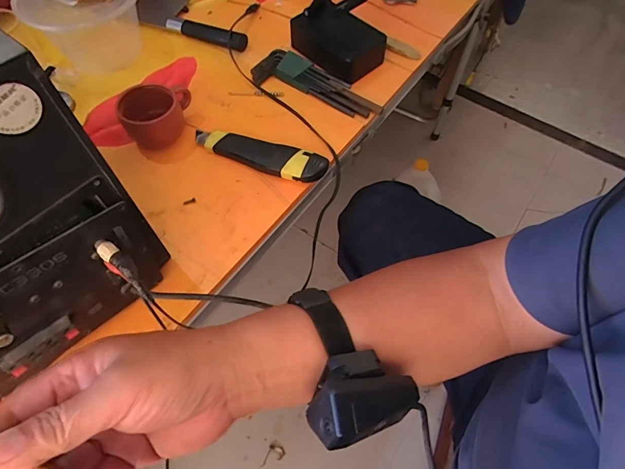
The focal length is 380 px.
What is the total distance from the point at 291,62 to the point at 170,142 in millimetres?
189

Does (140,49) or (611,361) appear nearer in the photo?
(611,361)

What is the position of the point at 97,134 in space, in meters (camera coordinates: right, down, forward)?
(-0.252, -0.118, 0.456)

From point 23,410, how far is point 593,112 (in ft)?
4.766

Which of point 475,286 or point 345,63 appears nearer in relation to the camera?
point 475,286

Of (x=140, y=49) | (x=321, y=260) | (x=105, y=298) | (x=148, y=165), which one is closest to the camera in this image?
(x=105, y=298)

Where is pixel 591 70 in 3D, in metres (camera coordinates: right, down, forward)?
(0.883, -0.517, 1.175)

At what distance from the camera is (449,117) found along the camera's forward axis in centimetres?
114.7

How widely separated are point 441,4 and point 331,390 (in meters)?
0.604

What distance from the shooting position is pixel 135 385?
0.658 ft

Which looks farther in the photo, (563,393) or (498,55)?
(498,55)

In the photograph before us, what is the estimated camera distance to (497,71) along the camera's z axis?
1156mm

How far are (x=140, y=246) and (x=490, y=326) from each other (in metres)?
0.279

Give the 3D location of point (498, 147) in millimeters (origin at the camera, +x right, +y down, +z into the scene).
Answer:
(553, -257, 1113)

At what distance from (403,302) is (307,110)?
0.997 feet

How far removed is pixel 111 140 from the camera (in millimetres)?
453

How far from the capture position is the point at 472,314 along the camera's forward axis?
0.272 metres

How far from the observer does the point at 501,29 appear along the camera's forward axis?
44.81 inches

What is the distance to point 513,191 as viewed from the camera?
1057 millimetres

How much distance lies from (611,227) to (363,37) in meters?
0.401

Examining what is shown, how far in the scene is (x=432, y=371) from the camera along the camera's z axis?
28.0 centimetres

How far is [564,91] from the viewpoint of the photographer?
115.4 centimetres

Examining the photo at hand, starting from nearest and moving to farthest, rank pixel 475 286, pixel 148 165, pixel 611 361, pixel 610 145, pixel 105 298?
pixel 611 361 < pixel 475 286 < pixel 105 298 < pixel 148 165 < pixel 610 145
